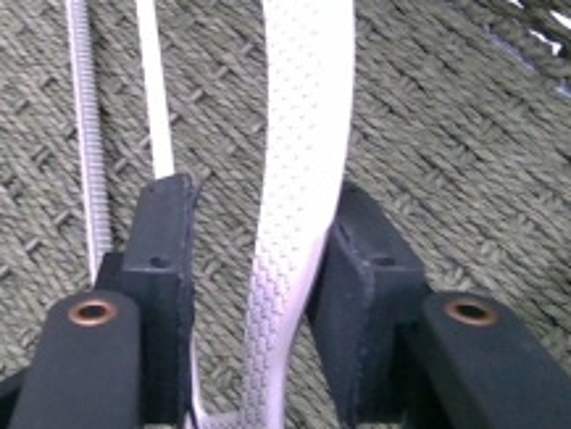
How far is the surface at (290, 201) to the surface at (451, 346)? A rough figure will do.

3cm

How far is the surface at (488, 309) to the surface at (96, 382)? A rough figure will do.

5cm

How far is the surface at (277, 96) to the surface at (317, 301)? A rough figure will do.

3cm

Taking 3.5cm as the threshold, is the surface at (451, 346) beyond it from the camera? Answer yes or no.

yes

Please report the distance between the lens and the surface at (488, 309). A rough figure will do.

8cm

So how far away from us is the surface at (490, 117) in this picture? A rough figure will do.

19cm

